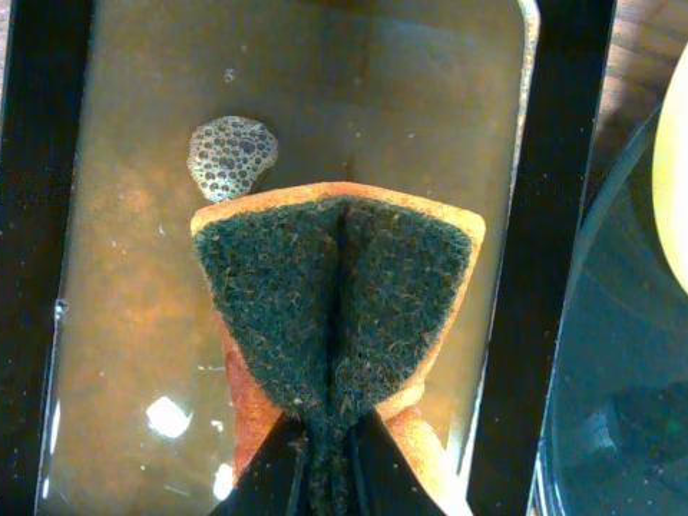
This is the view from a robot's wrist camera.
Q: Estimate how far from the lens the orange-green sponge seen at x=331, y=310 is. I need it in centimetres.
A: The depth is 9 cm.
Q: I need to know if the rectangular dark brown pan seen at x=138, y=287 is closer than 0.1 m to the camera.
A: no
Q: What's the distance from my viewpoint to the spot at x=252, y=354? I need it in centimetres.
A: 8 cm.
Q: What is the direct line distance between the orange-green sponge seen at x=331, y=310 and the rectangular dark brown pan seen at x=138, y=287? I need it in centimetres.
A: The distance is about 12 cm.
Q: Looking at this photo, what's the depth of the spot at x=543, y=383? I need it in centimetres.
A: Looks like 17 cm.
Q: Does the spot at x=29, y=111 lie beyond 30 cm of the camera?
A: no
